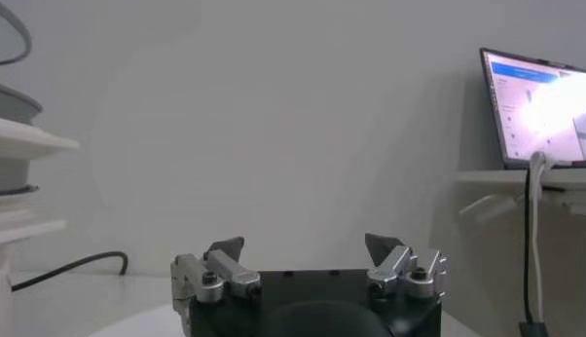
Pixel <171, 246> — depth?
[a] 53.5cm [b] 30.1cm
[a] 53.5cm
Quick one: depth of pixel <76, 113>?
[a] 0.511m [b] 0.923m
[a] 0.511m
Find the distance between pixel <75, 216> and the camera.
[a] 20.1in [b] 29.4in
[a] 20.1in
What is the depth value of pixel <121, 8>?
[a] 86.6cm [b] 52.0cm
[b] 52.0cm
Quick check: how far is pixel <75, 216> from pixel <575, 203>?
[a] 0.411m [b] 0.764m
[b] 0.764m
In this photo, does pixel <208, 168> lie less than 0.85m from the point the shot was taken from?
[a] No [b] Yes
[b] Yes
